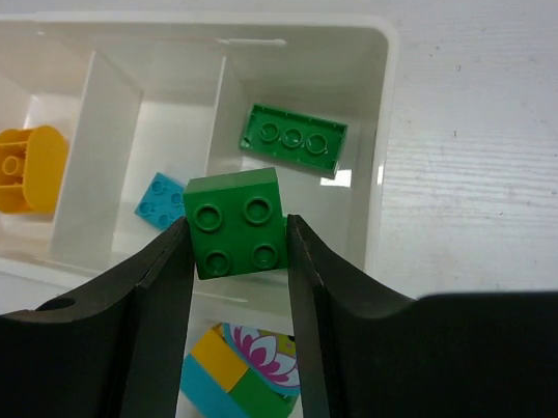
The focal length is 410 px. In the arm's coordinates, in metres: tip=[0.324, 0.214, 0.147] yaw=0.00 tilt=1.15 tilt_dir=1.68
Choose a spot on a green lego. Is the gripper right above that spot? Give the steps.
Green lego: at (234, 221)
Spot straight below the gripper: (241, 225)
Offset right in the image ≈ 0.002 m
Offset up in the image ≈ -0.001 m
Image right, in the arm's axes = (cos(yaw), sin(yaw)) = (cos(0.00), sin(0.00)) = (1.000, 0.000)
Image up, in the arm's axes = (-sin(yaw), cos(yaw)) = (0.000, 1.000)
Move = offset right · image right + offset up · image up = 0.002 · (1.000, 0.000) + (-0.001) · (0.000, 1.000) = (0.002, -0.001) m
Goal = tip + move = (0.324, 0.214) + (0.002, -0.001) = (0.326, 0.213) m
Length of the move = √(0.002² + (-0.001)²) = 0.002 m
Lined up (within 0.02 m)? 0.002 < 0.02, so yes
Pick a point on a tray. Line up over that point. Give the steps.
Tray: at (370, 192)
Spot straight below the gripper: (241, 225)
Offset right in the image ≈ 0.047 m
Offset up in the image ≈ 0.015 m
Image right, in the arm's axes = (cos(yaw), sin(yaw)) = (cos(0.00), sin(0.00)) = (1.000, 0.000)
Image up, in the arm's axes = (-sin(yaw), cos(yaw)) = (0.000, 1.000)
Move = offset right · image right + offset up · image up = 0.047 · (1.000, 0.000) + 0.015 · (0.000, 1.000) = (0.047, 0.015) m
Goal = tip + move = (0.324, 0.214) + (0.047, 0.015) = (0.371, 0.229) m
Length of the move = √(0.047² + 0.015²) = 0.049 m
Lined up to begin with (within 0.02 m)? 0.049 ≥ 0.02, so no
